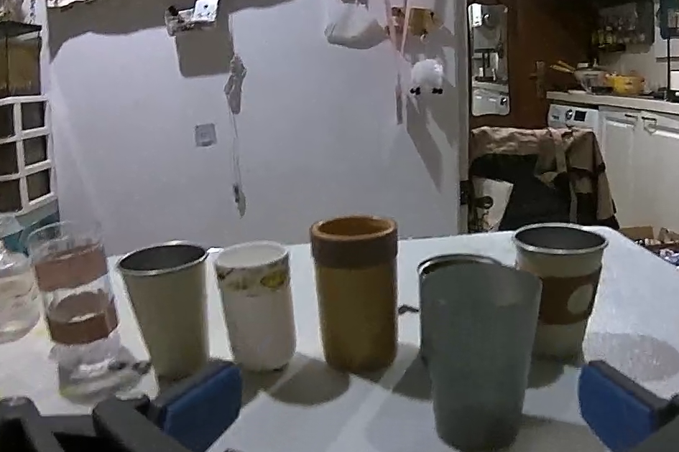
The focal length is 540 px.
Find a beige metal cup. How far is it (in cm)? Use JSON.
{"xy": [165, 305], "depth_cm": 39.6}
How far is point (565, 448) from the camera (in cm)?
33.0
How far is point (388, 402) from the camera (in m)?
0.396
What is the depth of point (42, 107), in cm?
114.1
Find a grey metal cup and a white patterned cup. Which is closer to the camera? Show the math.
Grey metal cup: at (481, 359), depth ≈ 31.2 cm
White patterned cup: at (256, 302), depth ≈ 40.9 cm
Depths: 31.2 < 40.9
Answer: grey metal cup
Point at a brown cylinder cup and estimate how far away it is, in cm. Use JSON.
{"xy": [354, 302], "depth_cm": 42.3}
